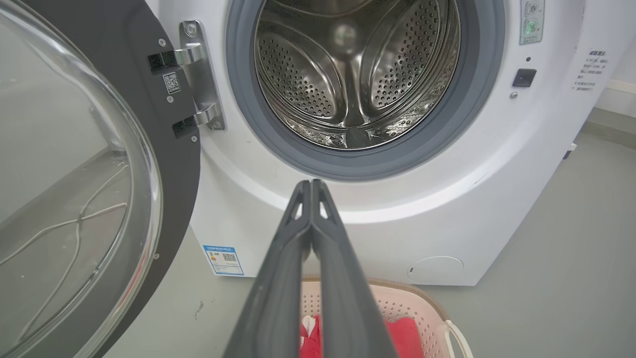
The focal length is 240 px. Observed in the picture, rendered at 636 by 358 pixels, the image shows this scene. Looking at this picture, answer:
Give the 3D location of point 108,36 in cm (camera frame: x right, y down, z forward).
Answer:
(-18.1, -12.0, 20.5)

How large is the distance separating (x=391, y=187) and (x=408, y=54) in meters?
0.432

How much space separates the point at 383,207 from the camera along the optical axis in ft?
1.443

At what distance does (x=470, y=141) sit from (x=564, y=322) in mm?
497

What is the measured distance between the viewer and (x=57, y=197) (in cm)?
21.0

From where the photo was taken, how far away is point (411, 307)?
437 millimetres

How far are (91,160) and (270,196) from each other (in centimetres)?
25.4

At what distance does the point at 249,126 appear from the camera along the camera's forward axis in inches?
14.45

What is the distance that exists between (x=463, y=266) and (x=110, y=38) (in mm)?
654

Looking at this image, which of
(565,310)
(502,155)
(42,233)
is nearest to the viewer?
(42,233)

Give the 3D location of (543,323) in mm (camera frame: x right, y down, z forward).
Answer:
(486, 321, 497)

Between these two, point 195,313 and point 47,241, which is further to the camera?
point 195,313

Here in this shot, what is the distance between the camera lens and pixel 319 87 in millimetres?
712

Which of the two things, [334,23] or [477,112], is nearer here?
[477,112]

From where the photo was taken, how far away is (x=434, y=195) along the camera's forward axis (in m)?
0.412

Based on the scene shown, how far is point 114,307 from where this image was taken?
0.196m

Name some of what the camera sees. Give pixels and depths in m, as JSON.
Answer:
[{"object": "basket", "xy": [425, 310], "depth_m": 0.419}, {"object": "washing machine", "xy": [447, 198], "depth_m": 0.400}, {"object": "clothes", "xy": [403, 338], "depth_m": 0.407}]

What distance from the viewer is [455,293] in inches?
22.15
